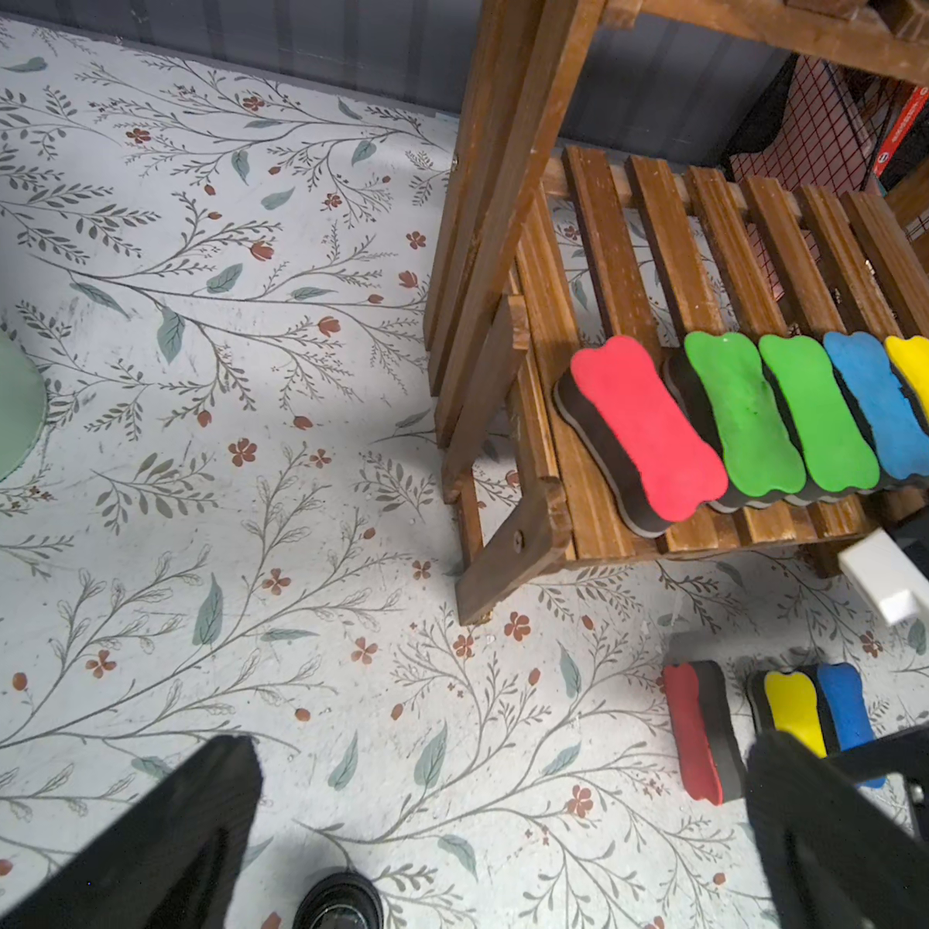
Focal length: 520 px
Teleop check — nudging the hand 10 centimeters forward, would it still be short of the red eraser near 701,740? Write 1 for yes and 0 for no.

1

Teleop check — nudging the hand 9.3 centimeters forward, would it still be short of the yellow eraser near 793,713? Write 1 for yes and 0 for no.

1

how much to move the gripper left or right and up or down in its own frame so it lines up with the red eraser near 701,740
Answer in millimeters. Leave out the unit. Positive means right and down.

[+118, +177]

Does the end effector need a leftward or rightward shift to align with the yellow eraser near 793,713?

right

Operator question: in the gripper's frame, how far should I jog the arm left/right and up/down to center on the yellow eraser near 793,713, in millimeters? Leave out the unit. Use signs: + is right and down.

[+190, +192]

